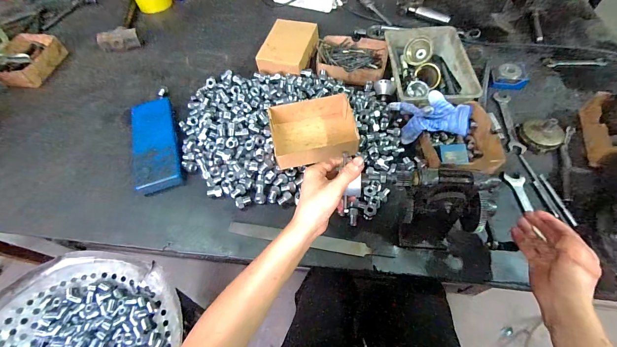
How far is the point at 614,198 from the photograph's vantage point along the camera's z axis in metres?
0.485

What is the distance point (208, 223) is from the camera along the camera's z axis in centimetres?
54.5

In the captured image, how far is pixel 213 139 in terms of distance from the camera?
618 millimetres

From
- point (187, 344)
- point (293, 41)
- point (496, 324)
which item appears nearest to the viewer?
point (187, 344)

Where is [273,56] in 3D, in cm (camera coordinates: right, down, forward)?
(-8.7, -29.2, 71.5)

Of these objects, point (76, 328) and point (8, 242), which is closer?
point (76, 328)

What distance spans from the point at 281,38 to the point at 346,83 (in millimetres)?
207

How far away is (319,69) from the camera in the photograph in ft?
2.333

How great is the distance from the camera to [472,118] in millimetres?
621

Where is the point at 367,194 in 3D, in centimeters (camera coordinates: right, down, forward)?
(11.2, 4.0, 54.0)

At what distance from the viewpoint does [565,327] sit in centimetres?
34.2

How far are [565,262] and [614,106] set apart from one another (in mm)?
419

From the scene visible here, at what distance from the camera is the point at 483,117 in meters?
0.598

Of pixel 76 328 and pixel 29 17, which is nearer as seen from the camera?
pixel 76 328

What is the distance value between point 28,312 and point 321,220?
1.870ft

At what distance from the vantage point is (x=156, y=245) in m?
0.539

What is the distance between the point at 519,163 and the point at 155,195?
2.436 ft

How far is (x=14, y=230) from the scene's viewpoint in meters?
0.786

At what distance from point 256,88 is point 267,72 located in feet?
0.209

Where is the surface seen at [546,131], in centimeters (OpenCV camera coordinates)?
(48.7, -8.6, 58.4)

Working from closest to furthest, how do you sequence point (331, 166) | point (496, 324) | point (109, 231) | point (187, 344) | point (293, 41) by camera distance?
point (187, 344), point (331, 166), point (109, 231), point (293, 41), point (496, 324)

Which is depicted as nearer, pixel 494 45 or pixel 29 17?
pixel 494 45

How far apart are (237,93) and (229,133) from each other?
0.422 ft
